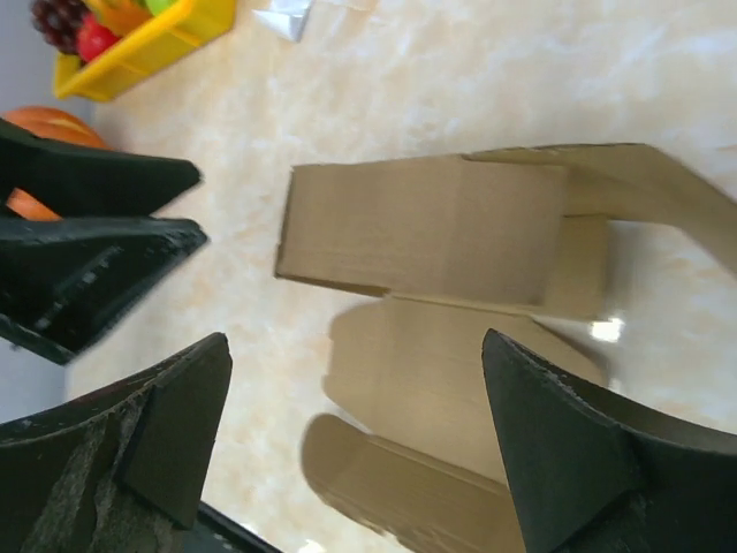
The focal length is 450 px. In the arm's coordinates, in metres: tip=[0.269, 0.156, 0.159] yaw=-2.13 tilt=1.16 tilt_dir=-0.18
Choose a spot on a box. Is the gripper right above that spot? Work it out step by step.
Box: pixel (475, 242)
Spot straight below the gripper: (523, 345)
Gap right in the image ≈ 0.021 m (measured in the arm's xy plane; from this camera angle, the point appears left of the landing spot)
Gap up in the image ≈ 0.039 m
Image right, in the arm's axes = (cos(yaw), sin(yaw)) = (cos(-2.13), sin(-2.13)) = (-0.531, -0.848)
Image up, in the arm's axes = (-sin(yaw), cos(yaw)) = (0.848, -0.531)
Move = gap right * image right + gap up * image up = 0.021 * (-0.531, -0.848) + 0.039 * (0.848, -0.531) = (0.022, -0.039) m
New position = tip + move = (0.269, 0.156) + (0.022, -0.039) = (0.291, 0.117) m
Length of the move = sqrt(0.022^2 + (-0.039)^2) = 0.045 m
Lined up (within 0.02 m)? 0.045 >= 0.02, so no
